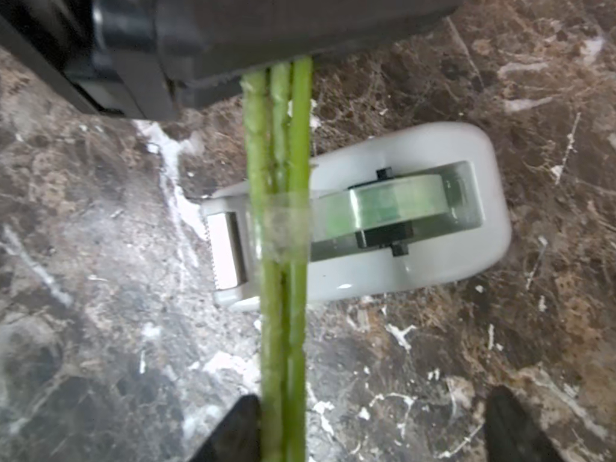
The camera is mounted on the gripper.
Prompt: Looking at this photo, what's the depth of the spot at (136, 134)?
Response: 20.8 cm.

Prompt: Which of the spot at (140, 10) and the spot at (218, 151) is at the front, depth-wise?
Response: The spot at (140, 10).

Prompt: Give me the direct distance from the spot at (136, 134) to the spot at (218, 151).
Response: 4.1 cm.

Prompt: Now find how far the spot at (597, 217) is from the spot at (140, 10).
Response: 19.4 cm.

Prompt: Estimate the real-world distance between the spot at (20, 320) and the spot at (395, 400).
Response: 17.9 cm.

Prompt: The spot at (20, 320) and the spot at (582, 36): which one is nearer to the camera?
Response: The spot at (582, 36).

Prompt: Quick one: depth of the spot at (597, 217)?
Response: 17.0 cm.

